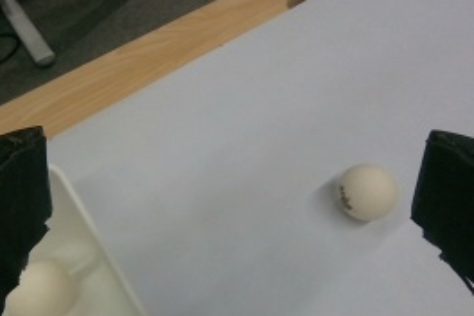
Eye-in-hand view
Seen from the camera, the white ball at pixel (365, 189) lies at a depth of 0.260 m.
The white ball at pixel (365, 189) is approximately 0.039 m in width.
